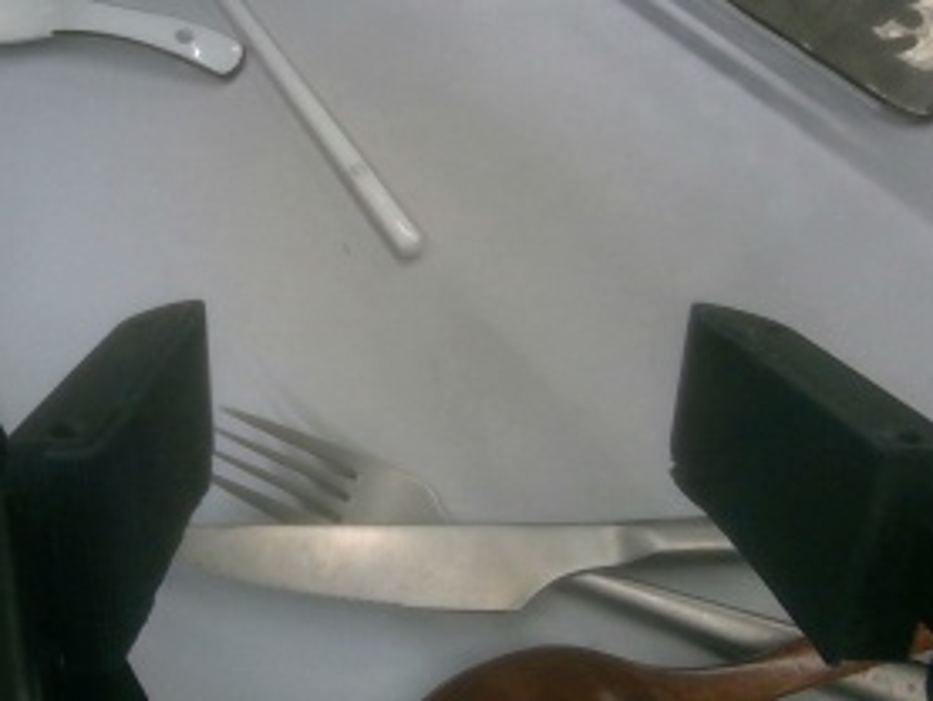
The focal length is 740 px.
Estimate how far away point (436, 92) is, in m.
0.245
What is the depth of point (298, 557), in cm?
17.4
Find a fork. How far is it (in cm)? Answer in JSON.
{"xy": [345, 490], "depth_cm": 18.7}
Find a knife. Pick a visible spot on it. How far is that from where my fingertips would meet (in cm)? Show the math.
Where the fingertips would meet: pixel (434, 339), depth ≈ 11.2 cm
Knife: pixel (459, 567), depth ≈ 17.2 cm
Ahead = object depth − fingertip depth = 17.2 − 11.2 = 6.0 cm
Right of the fingertips ≈ 1.1 cm
Down from the fingertips ≈ 5.7 cm
Distance = √(ahead² + right² + down²) = √(6.0² + 1.1² + 5.7²) = 8.3 cm
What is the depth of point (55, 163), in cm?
24.9
